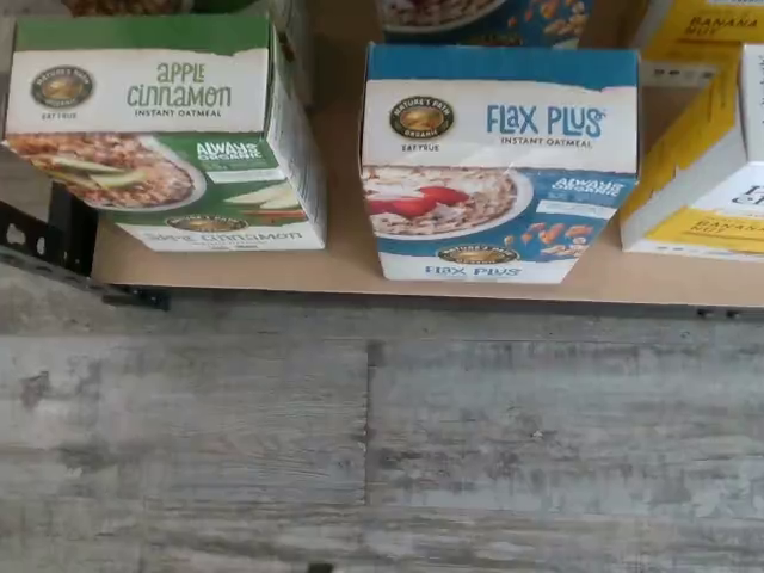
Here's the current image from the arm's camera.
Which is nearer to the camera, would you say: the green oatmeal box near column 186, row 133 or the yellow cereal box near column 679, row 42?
The green oatmeal box, it seems.
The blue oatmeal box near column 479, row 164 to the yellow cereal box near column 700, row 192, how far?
approx 13.1cm
